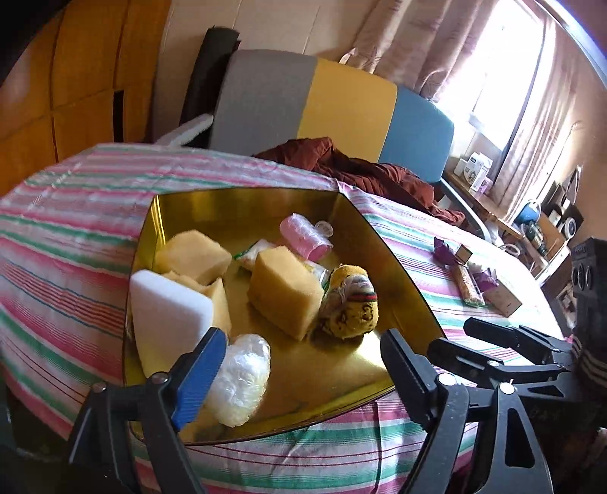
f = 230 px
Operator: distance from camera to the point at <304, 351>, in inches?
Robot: ~8.3 inches
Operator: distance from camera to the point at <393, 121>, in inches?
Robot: ~32.9 inches
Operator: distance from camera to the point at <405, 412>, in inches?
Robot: ~7.3 inches
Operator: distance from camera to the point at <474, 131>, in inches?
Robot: ~40.8 inches
